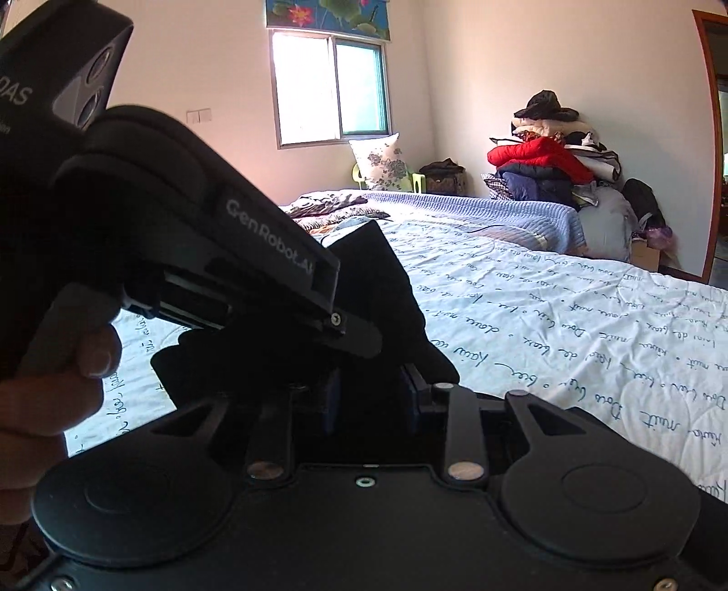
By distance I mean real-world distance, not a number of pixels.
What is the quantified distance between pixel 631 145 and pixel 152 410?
2781 millimetres

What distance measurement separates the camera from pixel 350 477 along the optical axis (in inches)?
2.24

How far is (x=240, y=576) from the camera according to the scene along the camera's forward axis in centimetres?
3.2

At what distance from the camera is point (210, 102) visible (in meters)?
1.96

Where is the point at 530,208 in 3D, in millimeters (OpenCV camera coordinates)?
(631, -339, 1177)

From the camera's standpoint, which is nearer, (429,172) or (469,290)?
(469,290)

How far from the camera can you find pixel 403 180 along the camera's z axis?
2557 mm

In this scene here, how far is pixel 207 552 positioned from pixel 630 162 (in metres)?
2.73

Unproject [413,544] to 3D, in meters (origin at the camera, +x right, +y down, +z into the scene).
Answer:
(0.007, 0.037, 0.041)

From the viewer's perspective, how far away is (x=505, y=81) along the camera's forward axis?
2.29m

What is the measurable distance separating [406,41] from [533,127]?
1.77 meters

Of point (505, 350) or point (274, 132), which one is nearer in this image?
point (505, 350)

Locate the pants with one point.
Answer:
(387, 291)

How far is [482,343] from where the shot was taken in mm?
394

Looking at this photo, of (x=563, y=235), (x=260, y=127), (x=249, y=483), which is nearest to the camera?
(x=249, y=483)

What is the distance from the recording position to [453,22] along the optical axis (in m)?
2.42

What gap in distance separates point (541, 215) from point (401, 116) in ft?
7.30

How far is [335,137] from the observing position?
2.56 metres
